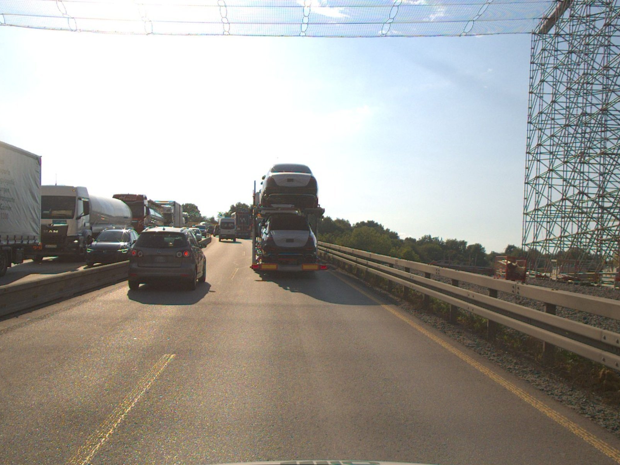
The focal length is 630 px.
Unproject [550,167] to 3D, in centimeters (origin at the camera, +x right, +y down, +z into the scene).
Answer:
(1649, -429, 4334)

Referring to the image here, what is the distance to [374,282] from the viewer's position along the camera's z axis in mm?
18760

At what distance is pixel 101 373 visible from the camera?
263 inches

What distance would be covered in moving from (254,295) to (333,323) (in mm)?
4947

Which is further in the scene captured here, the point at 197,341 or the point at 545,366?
the point at 197,341

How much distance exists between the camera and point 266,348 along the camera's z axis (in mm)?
8355

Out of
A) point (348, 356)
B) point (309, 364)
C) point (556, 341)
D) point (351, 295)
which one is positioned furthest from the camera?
point (351, 295)

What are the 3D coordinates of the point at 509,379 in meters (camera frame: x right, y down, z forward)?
(2.14, 1.50, 6.79)

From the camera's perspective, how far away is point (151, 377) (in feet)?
22.0

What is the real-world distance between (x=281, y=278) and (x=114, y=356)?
1346cm

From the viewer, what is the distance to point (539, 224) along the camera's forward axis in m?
39.8

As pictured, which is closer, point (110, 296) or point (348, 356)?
point (348, 356)

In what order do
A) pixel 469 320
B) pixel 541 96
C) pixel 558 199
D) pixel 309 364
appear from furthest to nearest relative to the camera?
pixel 541 96
pixel 558 199
pixel 469 320
pixel 309 364

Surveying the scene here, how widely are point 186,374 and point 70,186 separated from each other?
2313cm

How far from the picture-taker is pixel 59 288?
45.3ft

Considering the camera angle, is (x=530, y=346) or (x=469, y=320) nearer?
(x=530, y=346)

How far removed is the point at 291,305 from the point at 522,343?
539cm

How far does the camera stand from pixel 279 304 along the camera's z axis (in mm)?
13543

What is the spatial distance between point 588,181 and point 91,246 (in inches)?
1205

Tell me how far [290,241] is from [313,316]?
8.65 m

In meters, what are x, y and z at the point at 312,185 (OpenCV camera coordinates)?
(0.06, -1.46, 20.17)

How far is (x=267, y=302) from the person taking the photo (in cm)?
1387

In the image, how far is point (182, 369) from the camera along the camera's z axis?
6.99m
